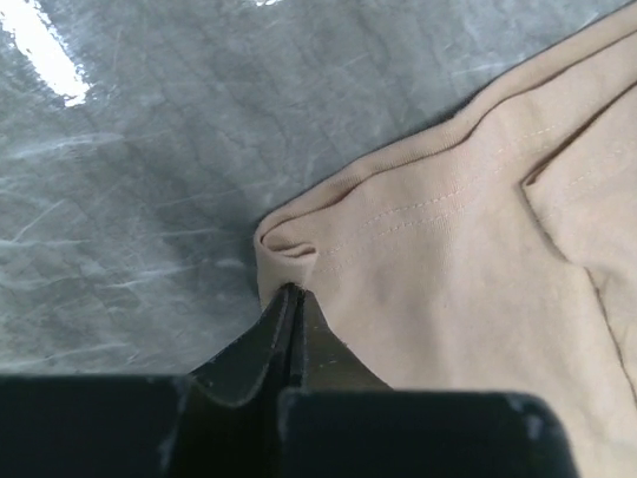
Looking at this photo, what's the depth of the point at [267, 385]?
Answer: approx. 0.073 m
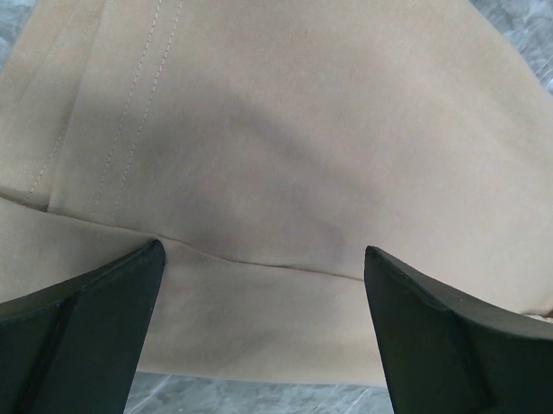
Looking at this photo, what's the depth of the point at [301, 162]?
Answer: approx. 0.165 m
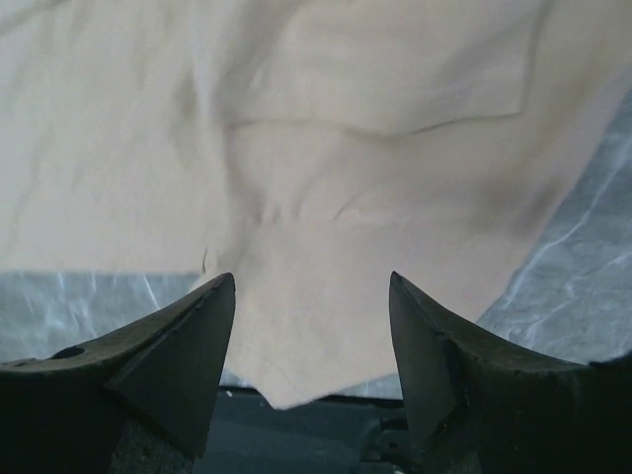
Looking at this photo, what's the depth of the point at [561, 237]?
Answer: approx. 0.206 m
